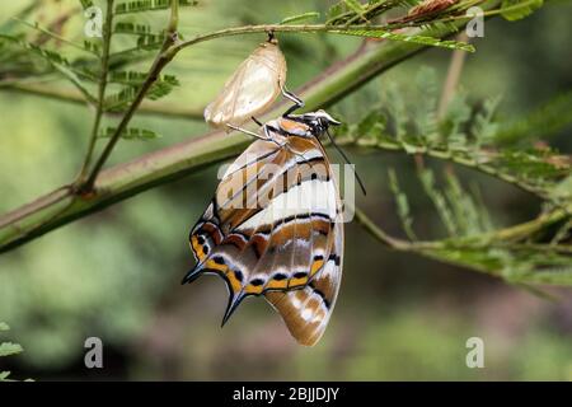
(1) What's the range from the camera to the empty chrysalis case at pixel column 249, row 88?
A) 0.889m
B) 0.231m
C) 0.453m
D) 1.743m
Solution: B) 0.231m
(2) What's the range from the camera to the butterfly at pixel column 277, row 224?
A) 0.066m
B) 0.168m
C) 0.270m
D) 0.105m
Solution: C) 0.270m
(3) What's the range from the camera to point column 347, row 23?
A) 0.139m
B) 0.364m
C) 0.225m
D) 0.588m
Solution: C) 0.225m
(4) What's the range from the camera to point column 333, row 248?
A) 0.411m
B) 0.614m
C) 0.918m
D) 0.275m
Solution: D) 0.275m
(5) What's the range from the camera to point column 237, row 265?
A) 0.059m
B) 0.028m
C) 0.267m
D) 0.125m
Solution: C) 0.267m
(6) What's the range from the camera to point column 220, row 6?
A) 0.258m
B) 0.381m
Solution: B) 0.381m
